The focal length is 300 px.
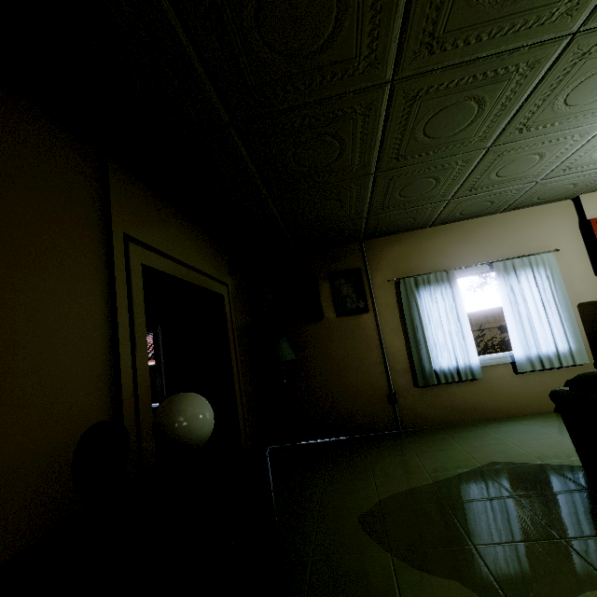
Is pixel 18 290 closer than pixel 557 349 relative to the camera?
Yes

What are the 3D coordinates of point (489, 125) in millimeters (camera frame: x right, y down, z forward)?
(1489, -1351, 2330)

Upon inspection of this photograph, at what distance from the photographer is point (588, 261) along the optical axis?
4.12m

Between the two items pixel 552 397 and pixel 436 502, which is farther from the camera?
pixel 436 502

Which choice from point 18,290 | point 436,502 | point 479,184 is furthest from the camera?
point 479,184

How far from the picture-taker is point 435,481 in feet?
8.68

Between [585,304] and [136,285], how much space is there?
5.38m

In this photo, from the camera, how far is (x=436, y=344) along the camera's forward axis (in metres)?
4.22

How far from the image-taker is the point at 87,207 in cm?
178

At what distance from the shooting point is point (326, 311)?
4555 mm

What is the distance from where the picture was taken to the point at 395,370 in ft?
14.1

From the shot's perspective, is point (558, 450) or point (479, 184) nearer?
point (558, 450)

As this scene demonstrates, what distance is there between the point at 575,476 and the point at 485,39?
3.16 m

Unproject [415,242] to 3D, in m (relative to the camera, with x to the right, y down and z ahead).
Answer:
(1.76, -0.85, 4.50)

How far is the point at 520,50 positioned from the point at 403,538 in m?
3.08

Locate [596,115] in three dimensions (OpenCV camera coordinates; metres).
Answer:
(2.42, -1.49, 2.42)

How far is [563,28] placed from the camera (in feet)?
5.30

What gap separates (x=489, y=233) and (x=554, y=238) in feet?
2.80

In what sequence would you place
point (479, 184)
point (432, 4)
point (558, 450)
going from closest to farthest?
1. point (432, 4)
2. point (558, 450)
3. point (479, 184)

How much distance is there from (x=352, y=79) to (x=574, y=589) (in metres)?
2.87

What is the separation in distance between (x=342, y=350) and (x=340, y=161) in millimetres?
2746

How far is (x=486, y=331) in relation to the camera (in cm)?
862

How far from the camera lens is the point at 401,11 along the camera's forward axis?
55.0 inches
